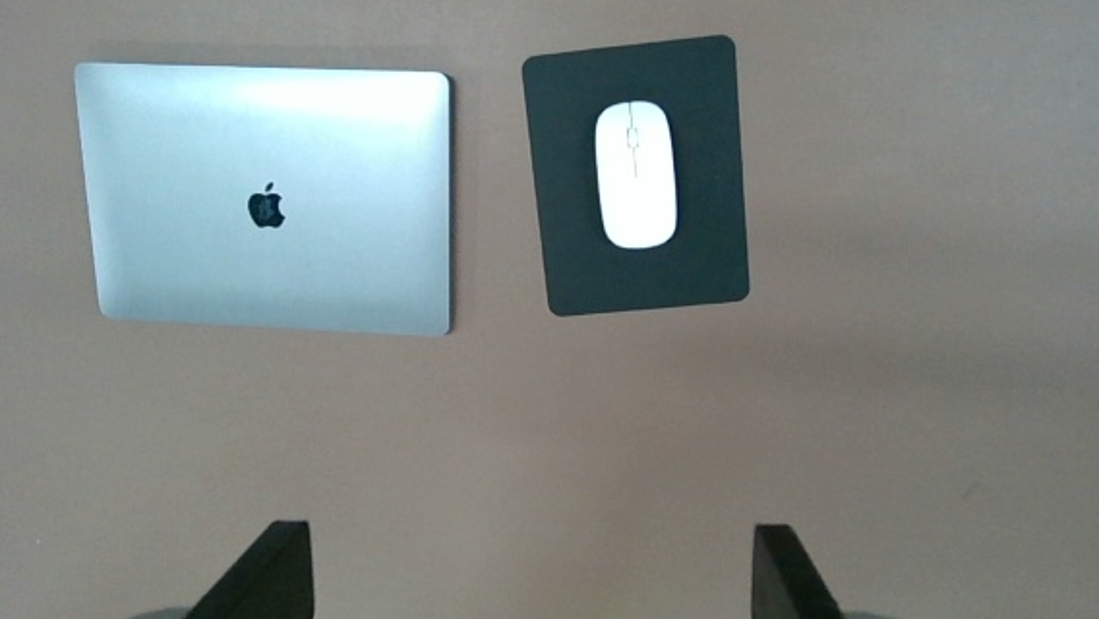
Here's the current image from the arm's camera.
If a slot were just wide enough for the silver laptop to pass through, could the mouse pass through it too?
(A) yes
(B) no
A
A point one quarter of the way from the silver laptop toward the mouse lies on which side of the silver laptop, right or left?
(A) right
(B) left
A
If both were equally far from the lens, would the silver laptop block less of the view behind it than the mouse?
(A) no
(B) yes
A
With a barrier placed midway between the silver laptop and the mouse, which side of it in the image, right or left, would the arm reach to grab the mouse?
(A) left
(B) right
B
